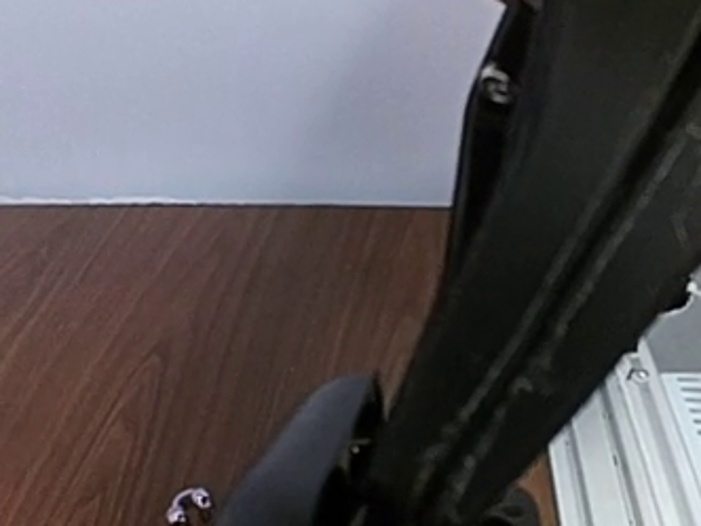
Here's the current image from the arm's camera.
Of pixel (611, 273) and pixel (144, 301), the one with the larger depth is pixel (144, 301).
The range from the camera to pixel (144, 451) is 43.5 cm.
Of pixel (486, 182) and pixel (362, 70), the one farther from the camera is pixel (362, 70).
Seen from the camera, of pixel (74, 301) and pixel (645, 294) the further one is pixel (74, 301).
The direct distance between pixel (611, 273) and pixel (144, 301) works out to 56.8 cm.
Pixel (362, 70) and pixel (144, 451) sit about 44.7 cm from each other.
